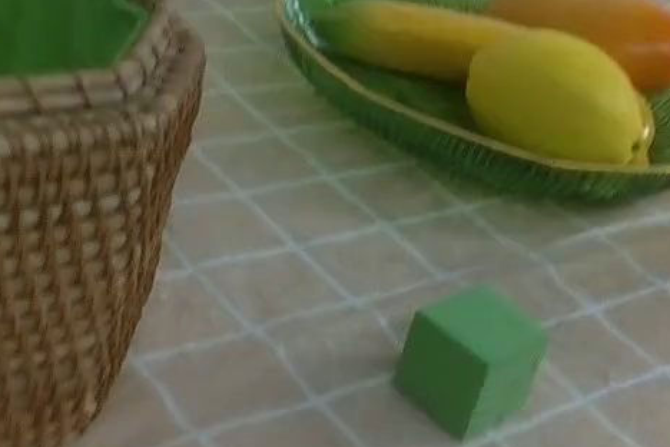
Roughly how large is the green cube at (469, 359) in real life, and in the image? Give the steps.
True size ≈ 5.1 cm
Endpoints: (427, 416), (512, 302)
Size in the image = √((512 − 427)² + (416 − 302)²) = 142 px
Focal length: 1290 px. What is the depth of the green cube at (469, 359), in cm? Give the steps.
Depth = focal length × true size ÷ size in the image = 1290 × 5.1 ÷ 142 = 46.3 cm
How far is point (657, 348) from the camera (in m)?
0.540
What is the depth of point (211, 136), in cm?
59.9
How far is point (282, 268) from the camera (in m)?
0.521
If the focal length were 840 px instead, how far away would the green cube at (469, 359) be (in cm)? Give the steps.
Depth = focal length × true size ÷ size in the image = 840 × 5.1 ÷ 142 = 30.2 cm
